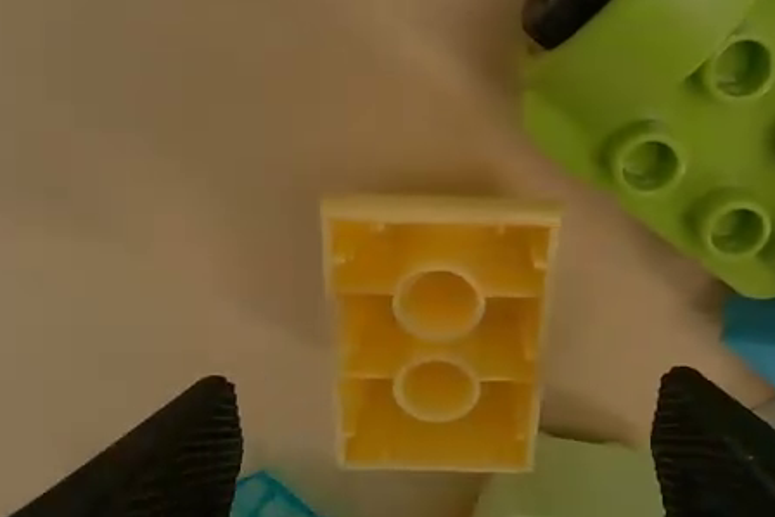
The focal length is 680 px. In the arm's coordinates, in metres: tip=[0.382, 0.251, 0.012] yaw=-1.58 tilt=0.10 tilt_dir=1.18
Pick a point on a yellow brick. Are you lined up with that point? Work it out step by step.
Yellow brick: pixel (438, 338)
Where the gripper would land: (453, 371)
Error right in the picture ~ -0.002 m
Error up in the picture ~ 0.005 m
Picture right, in the arm's axes = (cos(yaw), sin(yaw)) = (cos(-1.58), sin(-1.58)) = (-0.009, -1.000)
Picture up, in the arm's axes = (-sin(yaw), cos(yaw)) = (1.000, -0.009)
Move = error right * picture right + error up * picture up = -0.002 * (-0.009, -1.000) + 0.005 * (1.000, -0.009) = (0.005, 0.002) m
New position = tip + move = (0.382, 0.251) + (0.005, 0.002) = (0.387, 0.253) m
Distance to move = sqrt(0.005**2 + 0.002**2) = 0.005 m
Lined up (within 0.02 m)? 0.005 < 0.02, so yes
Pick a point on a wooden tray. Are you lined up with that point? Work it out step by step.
Wooden tray: pixel (102, 90)
Where the gripper would land: (453, 371)
Error right in the picture ~ -0.058 m
Error up in the picture ~ 0.036 m
Picture right, in the arm's axes = (cos(yaw), sin(yaw)) = (cos(-1.58), sin(-1.58)) = (-0.009, -1.000)
Picture up, in the arm's axes = (-sin(yaw), cos(yaw)) = (1.000, -0.009)
Move = error right * picture right + error up * picture up = -0.058 * (-0.009, -1.000) + 0.036 * (1.000, -0.009) = (0.037, 0.058) m
New position = tip + move = (0.382, 0.251) + (0.037, 0.058) = (0.419, 0.309) m
Distance to move = sqrt(0.037**2 + 0.058**2) = 0.069 m
Lined up (within 0.02 m)? 0.069 >= 0.02, so no
